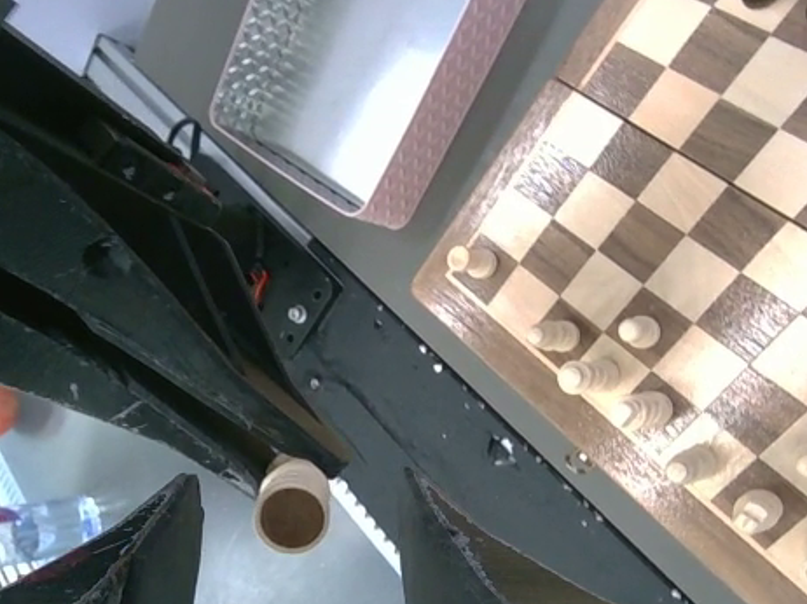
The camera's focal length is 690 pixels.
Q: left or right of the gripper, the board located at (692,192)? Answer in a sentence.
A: Aligning the TCP with the board located at (692,192) requires a shift to the right.
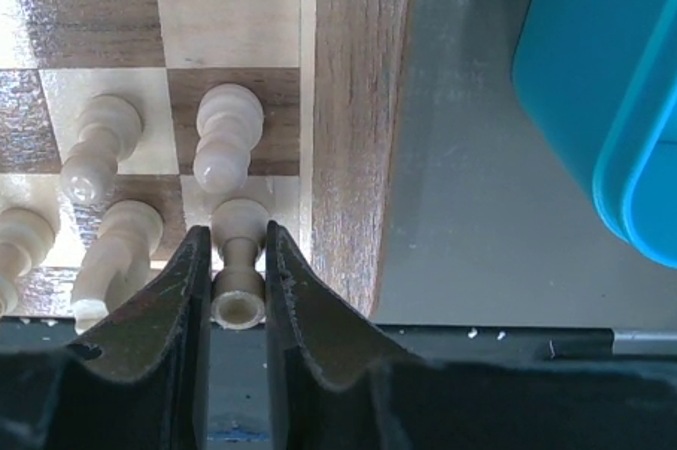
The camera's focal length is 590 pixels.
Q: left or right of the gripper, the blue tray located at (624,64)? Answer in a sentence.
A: Aligning the TCP with the blue tray located at (624,64) requires a shift to the right.
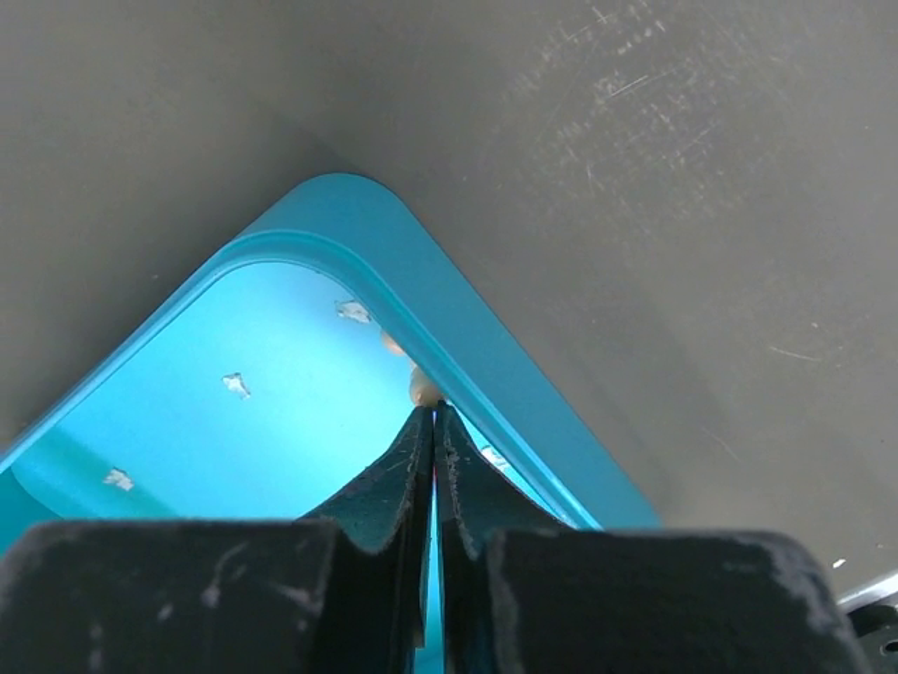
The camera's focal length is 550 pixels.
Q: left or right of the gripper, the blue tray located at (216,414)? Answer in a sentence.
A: Aligning the TCP with the blue tray located at (216,414) requires a shift to the left.
